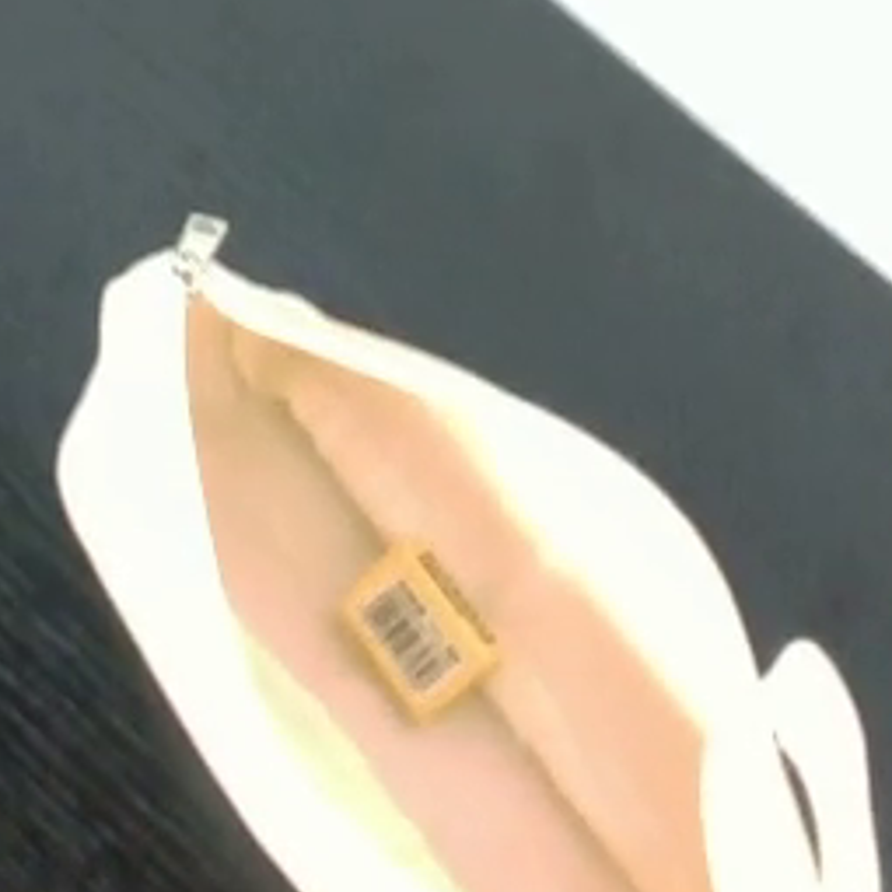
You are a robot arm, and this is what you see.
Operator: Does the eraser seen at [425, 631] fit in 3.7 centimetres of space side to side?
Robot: Yes
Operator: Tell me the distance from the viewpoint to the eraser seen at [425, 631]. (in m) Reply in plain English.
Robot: Relative to the camera, the eraser seen at [425, 631] sits at a depth of 0.453 metres.
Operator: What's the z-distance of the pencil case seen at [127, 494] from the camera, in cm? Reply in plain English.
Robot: Measured from the camera, the pencil case seen at [127, 494] is 47.5 centimetres away.
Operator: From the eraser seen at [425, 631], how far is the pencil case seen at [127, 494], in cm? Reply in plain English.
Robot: The estimated distance from the pencil case seen at [127, 494] to the eraser seen at [425, 631] is 7.4 centimetres.
